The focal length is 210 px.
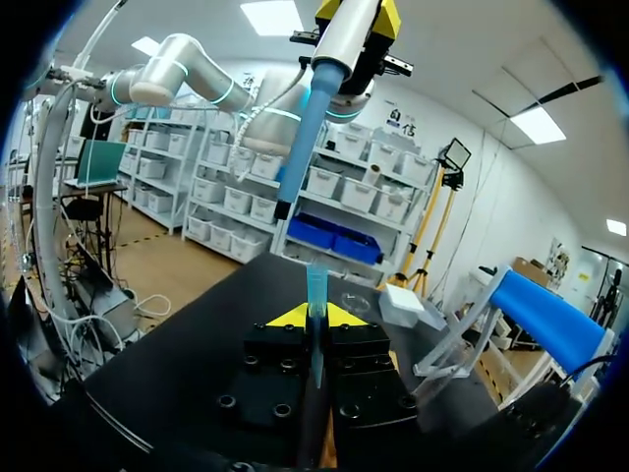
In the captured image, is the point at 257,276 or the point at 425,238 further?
the point at 425,238

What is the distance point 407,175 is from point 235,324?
1.786 metres

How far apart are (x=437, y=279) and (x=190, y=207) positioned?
315.9 centimetres

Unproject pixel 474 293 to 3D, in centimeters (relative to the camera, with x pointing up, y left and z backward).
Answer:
(-85.4, -210.1, -213.1)

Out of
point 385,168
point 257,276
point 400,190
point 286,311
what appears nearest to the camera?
point 286,311

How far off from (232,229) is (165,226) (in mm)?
1135

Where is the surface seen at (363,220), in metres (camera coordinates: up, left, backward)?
(0.110, -0.506, -2.333)

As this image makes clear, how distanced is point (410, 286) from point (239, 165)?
2324mm

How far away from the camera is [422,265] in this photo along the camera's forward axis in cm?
226.6

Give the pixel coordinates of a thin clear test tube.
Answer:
(316, 290)

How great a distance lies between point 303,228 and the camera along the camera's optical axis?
183.8cm

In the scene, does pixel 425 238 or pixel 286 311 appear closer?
pixel 286 311

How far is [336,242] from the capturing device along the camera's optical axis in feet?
5.879

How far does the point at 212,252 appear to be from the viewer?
2.136m

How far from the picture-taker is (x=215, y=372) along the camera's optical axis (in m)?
0.218

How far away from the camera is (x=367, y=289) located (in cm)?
68.7

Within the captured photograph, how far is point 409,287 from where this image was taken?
2.261 m

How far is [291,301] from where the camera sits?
484mm
